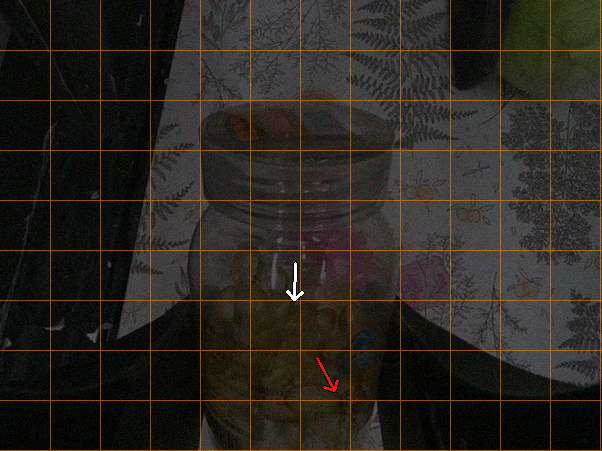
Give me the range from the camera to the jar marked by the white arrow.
About 0.096 metres from the camera.
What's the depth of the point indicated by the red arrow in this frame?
Approximately 0.098 metres.
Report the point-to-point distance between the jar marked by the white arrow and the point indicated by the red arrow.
It comes to 0.023 metres.
